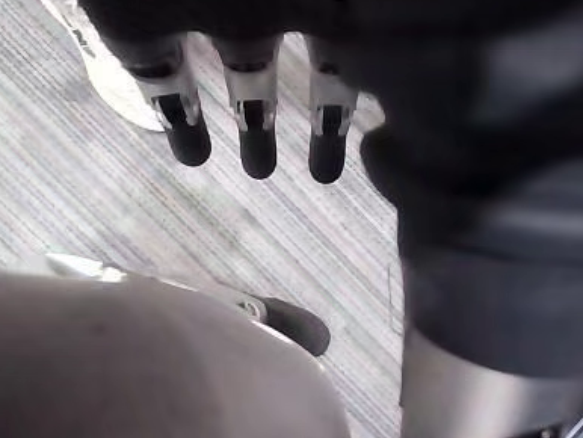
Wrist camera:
Query: Distance of the point at column 284, row 165 from the lens?
Result: 615 millimeters
Query: The point at column 538, row 50 from the point at column 471, row 414, distance?
Result: 58 millimeters
Query: How long would a straight line from the point at column 502, row 154 to the point at column 284, row 165 be?
Result: 558 millimeters
Query: Compare the point at column 175, row 233 with the point at column 471, row 414: which one is closer to the camera?
Result: The point at column 471, row 414
